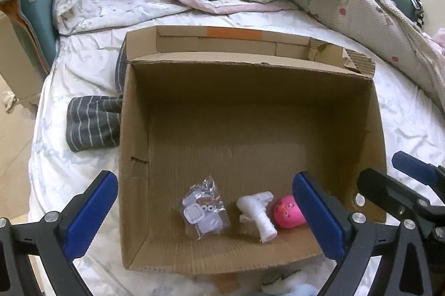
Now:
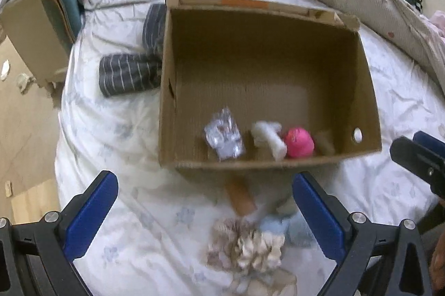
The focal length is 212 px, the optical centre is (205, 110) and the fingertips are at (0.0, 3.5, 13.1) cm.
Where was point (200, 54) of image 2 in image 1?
[178, 106]
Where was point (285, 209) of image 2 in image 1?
[271, 289]
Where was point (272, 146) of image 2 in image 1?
[260, 229]
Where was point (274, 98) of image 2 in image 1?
[266, 160]
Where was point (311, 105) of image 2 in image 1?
[309, 164]
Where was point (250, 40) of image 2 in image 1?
[239, 92]
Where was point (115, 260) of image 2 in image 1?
out of view
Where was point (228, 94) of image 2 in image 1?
[211, 156]
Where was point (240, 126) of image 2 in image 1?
[224, 197]
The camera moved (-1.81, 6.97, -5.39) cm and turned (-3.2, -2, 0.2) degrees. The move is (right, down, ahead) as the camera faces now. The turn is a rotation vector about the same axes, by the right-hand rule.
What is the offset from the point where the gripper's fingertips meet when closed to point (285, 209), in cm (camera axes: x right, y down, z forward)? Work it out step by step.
Match in image 1: (271, 289)
Lens distortion: too large to triangulate
Depth by eye ~ 22.7 cm
Right of the camera ~ 9.9 cm
Down from the camera ~ 12.2 cm
From the fingertips = (right, down, depth) - fingertips = (9.9, 12.2, 22.7) - (0.0, 3.5, 13.1) = (9.9, 8.7, 9.6) cm
Between the fingers? no
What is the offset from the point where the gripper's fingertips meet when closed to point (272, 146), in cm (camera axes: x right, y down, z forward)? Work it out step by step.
Match in image 1: (260, 229)
Lens distortion: too large to triangulate
Depth by eye ~ 24.8 cm
Right of the camera ~ 8.3 cm
Down from the camera ~ 4.4 cm
From the fingertips = (right, down, depth) - fingertips = (8.3, 4.4, 24.8) - (0.0, 3.5, 13.1) = (8.3, 0.9, 11.7) cm
Between the fingers? no
